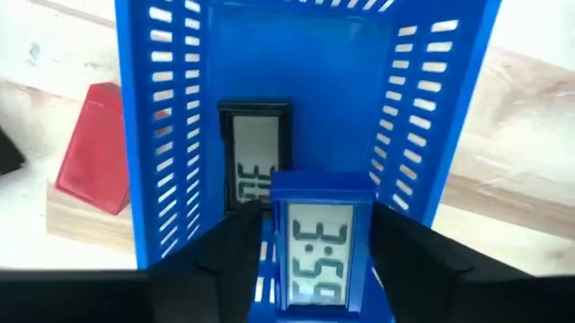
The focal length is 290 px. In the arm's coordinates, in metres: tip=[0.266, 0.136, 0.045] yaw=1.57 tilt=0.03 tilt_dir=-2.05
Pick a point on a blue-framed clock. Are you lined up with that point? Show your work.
Blue-framed clock: pixel (321, 251)
Spot straight below the gripper: (316, 212)
Error right in the picture: about 0.001 m
Error up in the picture: about -0.006 m
Picture right, in the arm's axes = (cos(yaw), sin(yaw)) = (cos(1.57), sin(1.57)) = (0.001, 1.000)
Picture up, in the arm's axes = (-sin(yaw), cos(yaw)) = (-1.000, 0.001)
Move = error right * picture right + error up * picture up = 0.001 * (0.001, 1.000) + (-0.006) * (-1.000, 0.001) = (0.006, 0.001) m
New position = tip + move = (0.266, 0.136) + (0.006, 0.001) = (0.272, 0.137) m
Length of the move = sqrt(0.006^2 + 0.001^2) = 0.006 m
Lined up (within 0.02 m)? 0.006 < 0.02, so yes
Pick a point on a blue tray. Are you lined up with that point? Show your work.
Blue tray: pixel (296, 54)
Spot straight below the gripper: (316, 212)
Error right in the picture: about -0.008 m
Error up in the picture: about 0.056 m
Picture right, in the arm's axes = (cos(yaw), sin(yaw)) = (cos(1.57), sin(1.57)) = (0.001, 1.000)
Picture up, in the arm's axes = (-sin(yaw), cos(yaw)) = (-1.000, 0.001)
Move = error right * picture right + error up * picture up = -0.008 * (0.001, 1.000) + 0.056 * (-1.000, 0.001) = (-0.056, -0.008) m
New position = tip + move = (0.266, 0.136) + (-0.056, -0.008) = (0.210, 0.128) m
Length of the move = sqrt((-0.056)^2 + (-0.008)^2) = 0.057 m
Lined up (within 0.02 m)? 0.057 >= 0.02, so no
